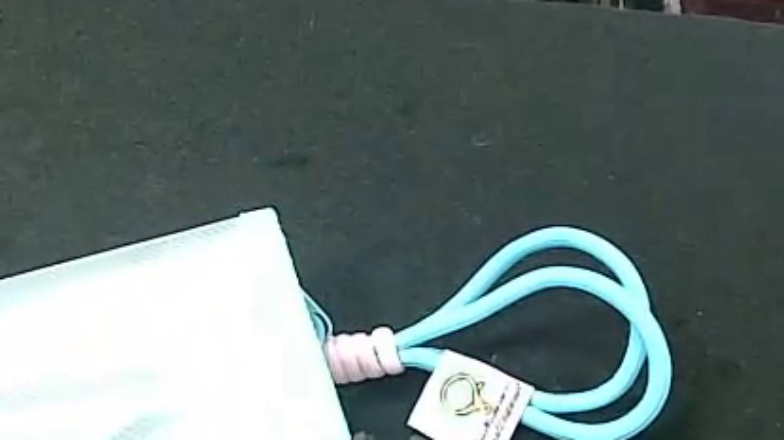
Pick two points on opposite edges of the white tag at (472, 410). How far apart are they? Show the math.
Actual size: about 2.8 cm
Edge pixels: (425, 386), (512, 430)
Size in pixels = sqrt((512 - 425)^2 + (430 - 386)^2) = 97 px
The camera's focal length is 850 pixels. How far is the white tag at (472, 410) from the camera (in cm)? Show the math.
Depth = focal length * actual size / size in pixels = 850 * 2.8 / 97 = 24.5 cm
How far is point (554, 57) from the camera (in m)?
0.342
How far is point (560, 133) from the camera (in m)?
0.315
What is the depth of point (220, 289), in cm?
26.0
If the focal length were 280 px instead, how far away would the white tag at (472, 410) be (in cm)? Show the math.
Depth = focal length * actual size / size in pixels = 280 * 2.8 / 97 = 8.1 cm
